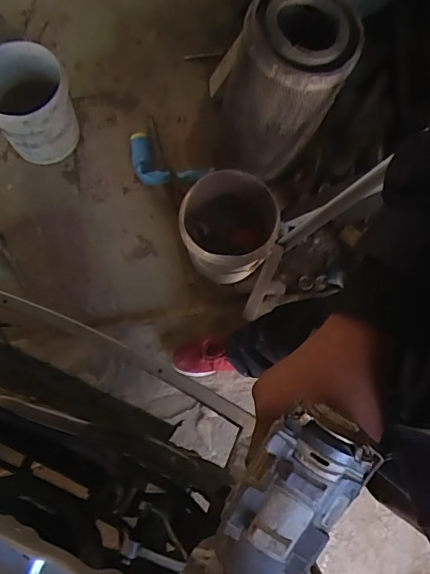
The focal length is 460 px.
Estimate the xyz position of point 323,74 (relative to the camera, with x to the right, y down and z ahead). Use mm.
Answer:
(249, -488, 1094)

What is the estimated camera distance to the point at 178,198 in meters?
1.519

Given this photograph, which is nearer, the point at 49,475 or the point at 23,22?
the point at 49,475

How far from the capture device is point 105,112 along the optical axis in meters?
1.643

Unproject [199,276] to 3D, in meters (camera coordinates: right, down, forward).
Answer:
(-0.049, -0.031, 1.424)

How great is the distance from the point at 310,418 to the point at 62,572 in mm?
199

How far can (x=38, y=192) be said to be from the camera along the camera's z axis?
1547mm

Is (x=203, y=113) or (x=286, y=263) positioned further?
(x=203, y=113)

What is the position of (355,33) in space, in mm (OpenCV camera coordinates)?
(347, -624, 1182)

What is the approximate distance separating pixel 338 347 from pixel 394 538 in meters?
1.068

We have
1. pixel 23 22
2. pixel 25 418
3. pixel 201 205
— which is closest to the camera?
pixel 25 418

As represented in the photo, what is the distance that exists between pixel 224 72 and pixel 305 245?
0.601 metres

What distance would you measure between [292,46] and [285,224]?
0.501m

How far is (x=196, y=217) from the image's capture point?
1.305 m

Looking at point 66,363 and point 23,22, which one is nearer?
point 66,363

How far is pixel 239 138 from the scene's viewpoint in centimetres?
138.7

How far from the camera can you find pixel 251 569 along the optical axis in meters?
0.272

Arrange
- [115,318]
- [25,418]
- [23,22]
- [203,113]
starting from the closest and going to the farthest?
[25,418]
[115,318]
[203,113]
[23,22]

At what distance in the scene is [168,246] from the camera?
1477 millimetres

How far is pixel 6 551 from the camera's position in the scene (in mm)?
297

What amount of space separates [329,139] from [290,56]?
421mm

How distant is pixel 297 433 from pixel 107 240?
4.142 ft

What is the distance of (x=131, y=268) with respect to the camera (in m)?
1.429
